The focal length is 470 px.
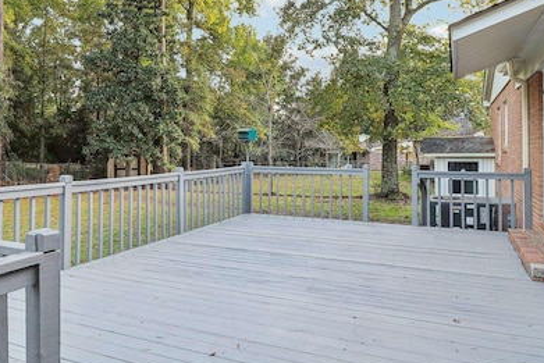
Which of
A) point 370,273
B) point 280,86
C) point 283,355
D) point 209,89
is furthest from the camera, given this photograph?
point 280,86

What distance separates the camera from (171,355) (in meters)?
2.71

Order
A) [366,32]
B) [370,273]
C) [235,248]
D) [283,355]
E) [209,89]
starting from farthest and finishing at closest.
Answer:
[209,89] > [366,32] > [235,248] > [370,273] > [283,355]

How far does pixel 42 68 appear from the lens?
20307 millimetres

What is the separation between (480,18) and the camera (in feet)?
13.6

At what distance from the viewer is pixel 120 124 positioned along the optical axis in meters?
13.8

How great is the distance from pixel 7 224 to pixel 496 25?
878cm

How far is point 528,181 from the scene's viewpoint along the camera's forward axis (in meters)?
6.00

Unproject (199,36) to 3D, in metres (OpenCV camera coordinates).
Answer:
(-2.87, -5.75, 18.22)

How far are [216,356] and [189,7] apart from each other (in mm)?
16999

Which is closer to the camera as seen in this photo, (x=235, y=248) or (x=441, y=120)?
(x=235, y=248)

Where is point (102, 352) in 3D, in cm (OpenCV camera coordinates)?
(-98, 98, 274)

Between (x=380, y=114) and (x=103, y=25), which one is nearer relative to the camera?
(x=380, y=114)

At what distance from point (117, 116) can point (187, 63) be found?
412 centimetres

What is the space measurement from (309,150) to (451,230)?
1606cm

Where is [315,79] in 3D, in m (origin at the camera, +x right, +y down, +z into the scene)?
(1.42, -3.37, 15.27)

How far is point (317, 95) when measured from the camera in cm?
1397

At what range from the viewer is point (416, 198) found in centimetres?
660

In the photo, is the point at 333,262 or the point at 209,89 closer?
the point at 333,262

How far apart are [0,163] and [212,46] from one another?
846 cm

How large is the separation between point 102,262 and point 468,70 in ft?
17.8

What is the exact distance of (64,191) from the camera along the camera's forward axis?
14.5 ft

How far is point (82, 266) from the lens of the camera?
15.0ft
